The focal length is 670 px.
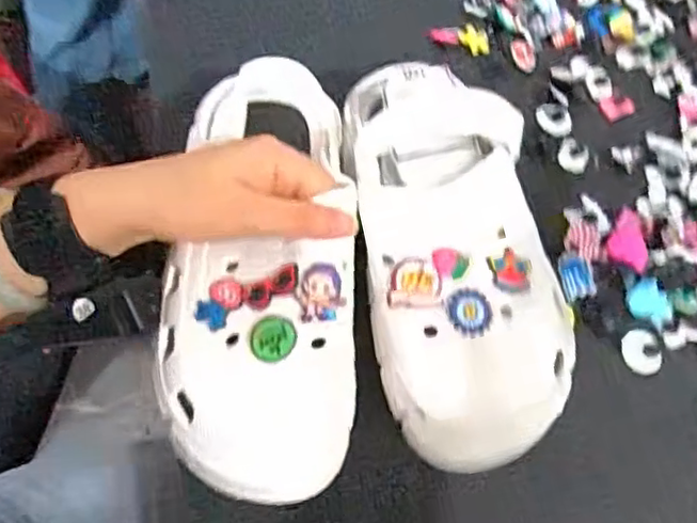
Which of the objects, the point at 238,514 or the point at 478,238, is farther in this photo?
the point at 238,514

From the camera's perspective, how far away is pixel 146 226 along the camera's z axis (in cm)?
35.4

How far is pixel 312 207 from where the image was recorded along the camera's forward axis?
0.348 meters

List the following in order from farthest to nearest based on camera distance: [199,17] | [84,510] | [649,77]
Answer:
[199,17]
[649,77]
[84,510]

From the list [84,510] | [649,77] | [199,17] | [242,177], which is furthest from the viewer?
[199,17]

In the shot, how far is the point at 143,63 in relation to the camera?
1028 mm

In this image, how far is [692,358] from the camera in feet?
1.463

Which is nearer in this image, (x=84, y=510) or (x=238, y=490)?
(x=238, y=490)

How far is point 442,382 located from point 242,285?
118 millimetres

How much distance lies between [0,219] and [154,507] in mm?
267

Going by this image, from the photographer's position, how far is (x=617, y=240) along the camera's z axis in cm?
47.5

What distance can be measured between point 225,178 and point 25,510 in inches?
12.92

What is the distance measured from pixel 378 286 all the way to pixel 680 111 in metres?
0.332

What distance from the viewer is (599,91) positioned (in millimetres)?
549

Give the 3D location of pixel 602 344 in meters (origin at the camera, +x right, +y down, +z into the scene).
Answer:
(0.171, 0.056, 0.452)

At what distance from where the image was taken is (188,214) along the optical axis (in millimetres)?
350

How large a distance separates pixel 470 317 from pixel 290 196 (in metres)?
0.115

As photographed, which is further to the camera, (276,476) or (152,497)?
(152,497)

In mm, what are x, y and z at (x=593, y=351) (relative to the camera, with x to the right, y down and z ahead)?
(165, 61, 453)

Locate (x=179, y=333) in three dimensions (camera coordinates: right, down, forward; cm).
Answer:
(-9.0, 3.8, 36.1)

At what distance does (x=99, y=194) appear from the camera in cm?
35.1

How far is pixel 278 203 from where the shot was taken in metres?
0.348

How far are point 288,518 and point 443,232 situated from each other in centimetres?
26.1
